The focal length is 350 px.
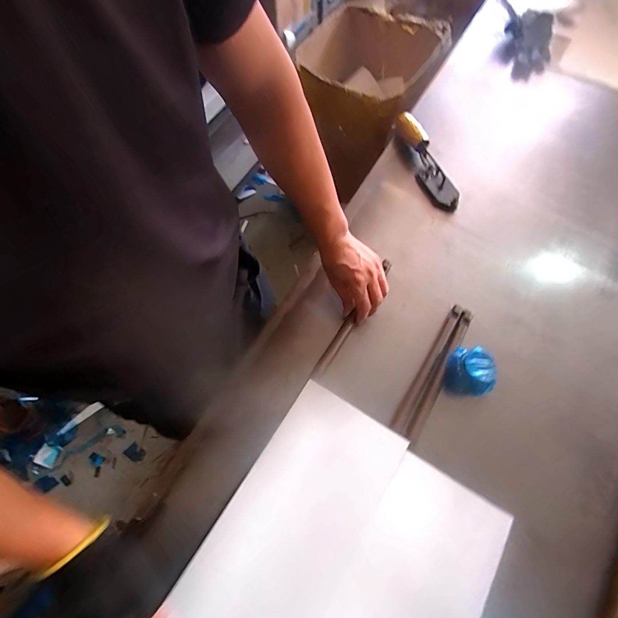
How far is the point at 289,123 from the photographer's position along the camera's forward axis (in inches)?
17.57

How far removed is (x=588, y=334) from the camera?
0.60 metres

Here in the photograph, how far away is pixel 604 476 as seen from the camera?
51.8 centimetres

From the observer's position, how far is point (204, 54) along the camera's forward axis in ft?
1.41

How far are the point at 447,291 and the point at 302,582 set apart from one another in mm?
536

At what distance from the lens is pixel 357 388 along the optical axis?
0.59 m

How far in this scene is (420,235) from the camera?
2.209ft

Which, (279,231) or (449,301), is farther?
(279,231)

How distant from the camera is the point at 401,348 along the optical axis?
0.60m

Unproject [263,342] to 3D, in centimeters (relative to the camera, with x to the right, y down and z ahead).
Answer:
(-8.2, 6.1, 62.1)

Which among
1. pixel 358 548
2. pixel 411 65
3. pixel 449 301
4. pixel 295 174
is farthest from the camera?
pixel 411 65

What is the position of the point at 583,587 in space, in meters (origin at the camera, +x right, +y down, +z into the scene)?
(0.362, 0.367, 0.457)

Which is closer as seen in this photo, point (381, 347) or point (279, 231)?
point (381, 347)

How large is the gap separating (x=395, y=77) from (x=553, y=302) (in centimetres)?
145.1

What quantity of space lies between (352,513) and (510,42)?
1184 millimetres

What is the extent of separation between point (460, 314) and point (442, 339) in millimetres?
53

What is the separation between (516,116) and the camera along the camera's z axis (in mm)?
886

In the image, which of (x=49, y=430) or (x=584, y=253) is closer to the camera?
(x=49, y=430)

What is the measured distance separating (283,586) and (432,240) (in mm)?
641

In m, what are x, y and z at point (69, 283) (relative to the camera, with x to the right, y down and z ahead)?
(-0.390, -0.041, 0.566)

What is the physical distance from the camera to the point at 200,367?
2.007 ft

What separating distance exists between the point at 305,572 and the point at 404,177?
75.3 centimetres

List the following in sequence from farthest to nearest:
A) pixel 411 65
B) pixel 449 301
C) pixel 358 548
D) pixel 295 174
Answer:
pixel 411 65 → pixel 449 301 → pixel 358 548 → pixel 295 174
